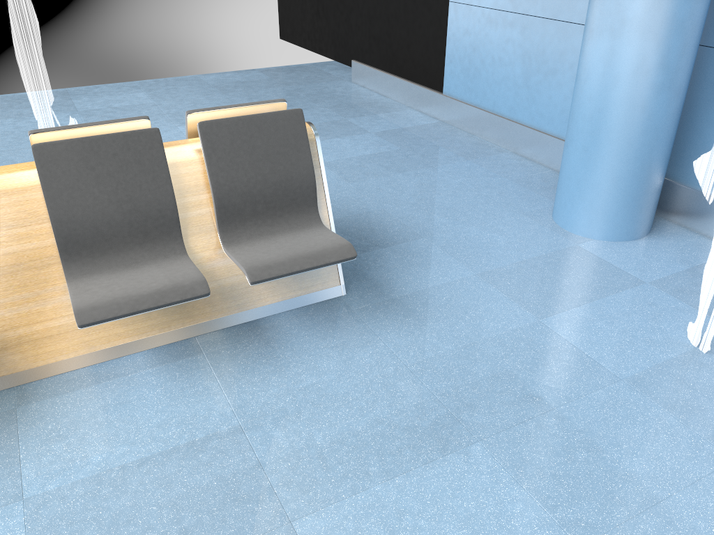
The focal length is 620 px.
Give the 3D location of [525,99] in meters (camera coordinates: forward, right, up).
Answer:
(4.83, 1.31, 1.31)

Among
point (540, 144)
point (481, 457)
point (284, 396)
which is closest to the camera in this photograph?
point (481, 457)

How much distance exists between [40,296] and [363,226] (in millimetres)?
1906

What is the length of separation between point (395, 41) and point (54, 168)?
5.21m

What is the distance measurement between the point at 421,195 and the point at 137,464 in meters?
2.70

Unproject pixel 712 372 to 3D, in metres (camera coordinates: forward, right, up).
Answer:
(2.59, 1.49, -0.44)

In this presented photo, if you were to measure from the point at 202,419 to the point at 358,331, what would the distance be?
83 cm

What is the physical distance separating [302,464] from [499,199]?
2614 mm

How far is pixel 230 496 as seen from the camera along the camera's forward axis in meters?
2.03

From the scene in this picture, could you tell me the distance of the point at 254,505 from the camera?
2001 millimetres

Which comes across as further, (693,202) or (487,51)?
(487,51)

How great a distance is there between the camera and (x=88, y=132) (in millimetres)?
2644

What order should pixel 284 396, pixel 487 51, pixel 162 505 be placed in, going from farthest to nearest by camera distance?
pixel 487 51
pixel 284 396
pixel 162 505

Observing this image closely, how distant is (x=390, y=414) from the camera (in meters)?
2.37

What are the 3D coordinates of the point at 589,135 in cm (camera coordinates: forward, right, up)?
(346, 130, 74)

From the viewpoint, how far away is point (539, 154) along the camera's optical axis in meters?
4.79

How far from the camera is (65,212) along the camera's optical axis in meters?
2.45

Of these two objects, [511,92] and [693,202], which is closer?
[693,202]

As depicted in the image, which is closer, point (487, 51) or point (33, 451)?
point (33, 451)

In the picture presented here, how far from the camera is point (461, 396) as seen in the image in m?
2.46

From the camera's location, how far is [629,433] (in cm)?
228

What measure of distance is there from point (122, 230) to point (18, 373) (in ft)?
2.32

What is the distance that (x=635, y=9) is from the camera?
306cm
